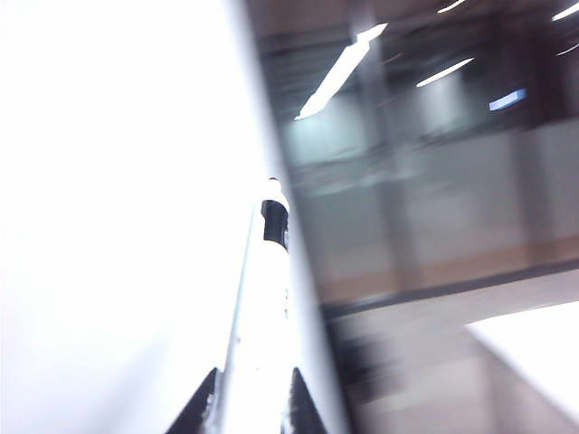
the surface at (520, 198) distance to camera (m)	3.24
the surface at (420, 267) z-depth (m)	3.24
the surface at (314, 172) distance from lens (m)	3.07
